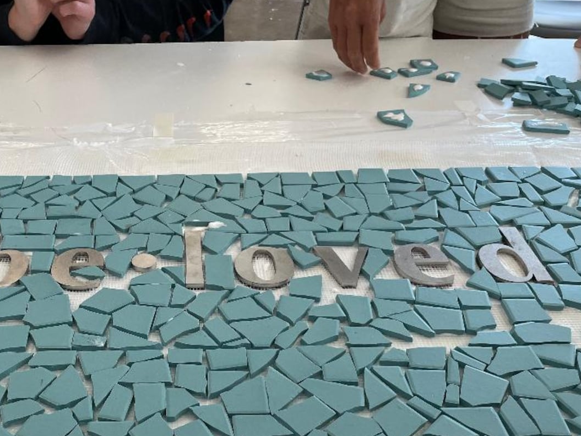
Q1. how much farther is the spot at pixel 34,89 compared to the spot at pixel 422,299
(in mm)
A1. 404

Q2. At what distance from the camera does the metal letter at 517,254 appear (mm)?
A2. 1080

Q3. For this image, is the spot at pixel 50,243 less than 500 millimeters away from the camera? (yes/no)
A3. No.

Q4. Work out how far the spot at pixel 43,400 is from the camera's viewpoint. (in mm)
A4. 947

